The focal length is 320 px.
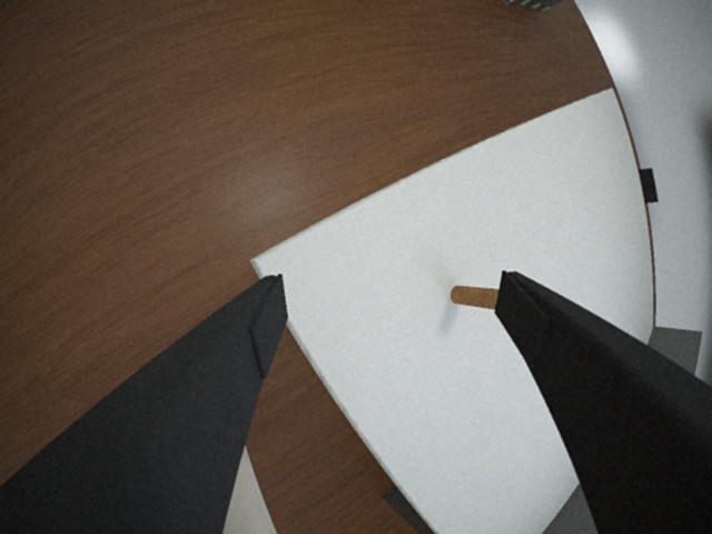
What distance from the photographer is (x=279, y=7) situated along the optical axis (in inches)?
33.26

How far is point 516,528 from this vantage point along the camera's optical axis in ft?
1.74

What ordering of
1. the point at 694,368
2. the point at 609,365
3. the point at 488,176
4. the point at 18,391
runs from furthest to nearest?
the point at 694,368 > the point at 18,391 > the point at 488,176 > the point at 609,365

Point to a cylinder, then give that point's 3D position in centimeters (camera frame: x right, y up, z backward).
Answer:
[474,296], at (13.0, -3.2, -33.4)

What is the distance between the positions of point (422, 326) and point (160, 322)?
0.72m

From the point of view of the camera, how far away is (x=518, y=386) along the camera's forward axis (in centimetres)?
45.3

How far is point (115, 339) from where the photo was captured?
0.68 metres

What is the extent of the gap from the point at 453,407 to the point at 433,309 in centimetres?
14.5

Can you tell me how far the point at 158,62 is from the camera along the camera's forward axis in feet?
2.26

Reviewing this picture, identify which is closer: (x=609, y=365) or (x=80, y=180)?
(x=609, y=365)

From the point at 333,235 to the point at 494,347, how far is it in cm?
28.6

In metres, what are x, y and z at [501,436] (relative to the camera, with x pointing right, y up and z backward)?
(0.242, -0.283, -0.442)

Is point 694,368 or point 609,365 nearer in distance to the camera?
point 609,365

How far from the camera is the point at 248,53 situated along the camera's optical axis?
0.81 metres

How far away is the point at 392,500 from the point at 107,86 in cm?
175.7

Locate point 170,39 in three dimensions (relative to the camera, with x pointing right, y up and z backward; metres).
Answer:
(-0.577, 0.708, -0.695)

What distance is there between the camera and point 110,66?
617mm

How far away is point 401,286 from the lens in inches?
13.26
